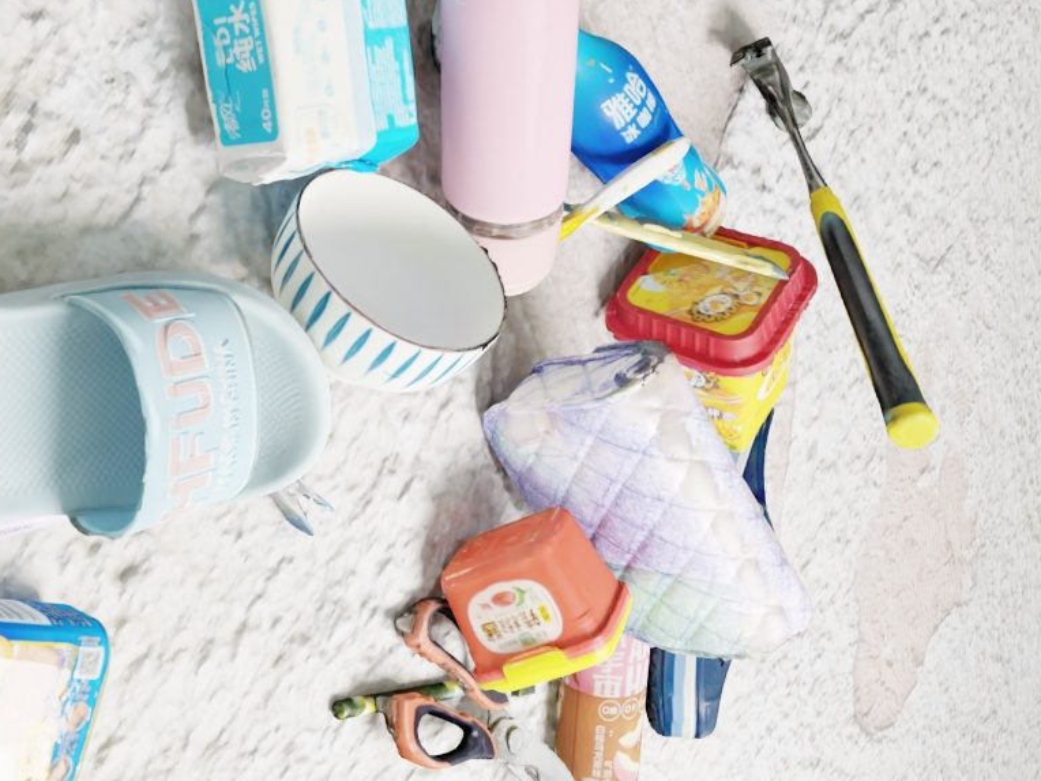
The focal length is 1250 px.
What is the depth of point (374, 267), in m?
0.574
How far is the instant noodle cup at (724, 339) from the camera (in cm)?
84.7
